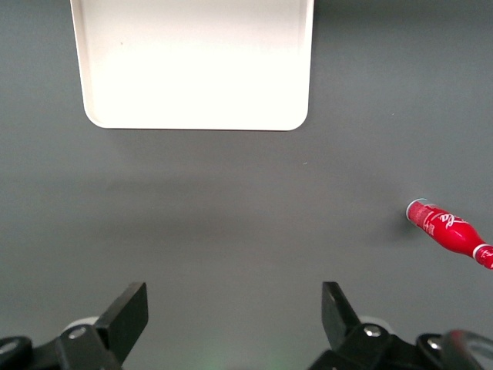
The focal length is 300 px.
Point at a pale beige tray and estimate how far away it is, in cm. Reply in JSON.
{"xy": [192, 62], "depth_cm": 48.6}
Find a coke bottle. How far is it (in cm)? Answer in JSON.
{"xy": [451, 231], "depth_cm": 43.7}
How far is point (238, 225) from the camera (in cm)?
56.0
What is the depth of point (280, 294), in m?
0.60
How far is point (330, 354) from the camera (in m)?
0.08
